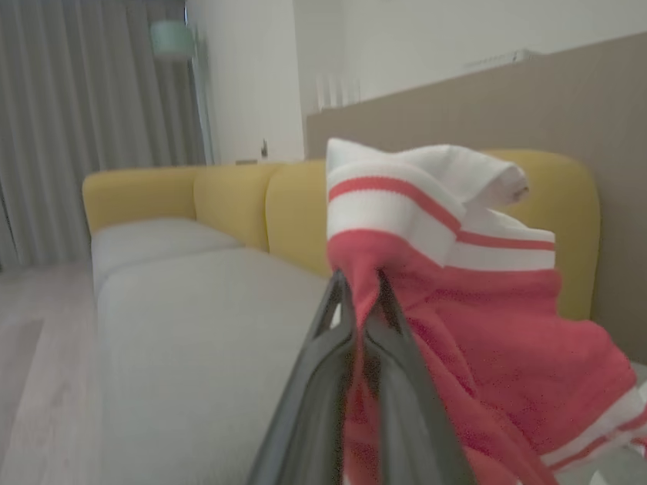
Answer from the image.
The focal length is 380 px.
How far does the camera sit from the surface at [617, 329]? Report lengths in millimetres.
Relative to the camera, the surface at [617, 329] sits at a depth of 744 mm.
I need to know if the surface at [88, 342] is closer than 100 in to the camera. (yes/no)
Yes.
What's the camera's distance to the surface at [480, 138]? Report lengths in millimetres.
In this image, the depth of the surface at [480, 138] is roughly 995 mm.
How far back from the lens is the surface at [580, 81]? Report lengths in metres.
In camera coordinates, the surface at [580, 81] has a depth of 0.753 m.
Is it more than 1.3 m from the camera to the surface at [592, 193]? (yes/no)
No.
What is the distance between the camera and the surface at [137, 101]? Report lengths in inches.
From the viewpoint of this photo, the surface at [137, 101] is 124.8 in away.
